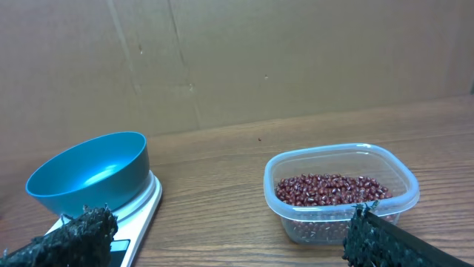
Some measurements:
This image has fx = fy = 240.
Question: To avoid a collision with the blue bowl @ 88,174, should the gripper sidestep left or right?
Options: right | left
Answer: right

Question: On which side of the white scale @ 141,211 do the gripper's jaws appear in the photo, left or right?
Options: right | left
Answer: right

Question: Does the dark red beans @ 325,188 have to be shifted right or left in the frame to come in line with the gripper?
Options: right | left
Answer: left

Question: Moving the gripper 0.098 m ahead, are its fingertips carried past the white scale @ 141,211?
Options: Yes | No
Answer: No

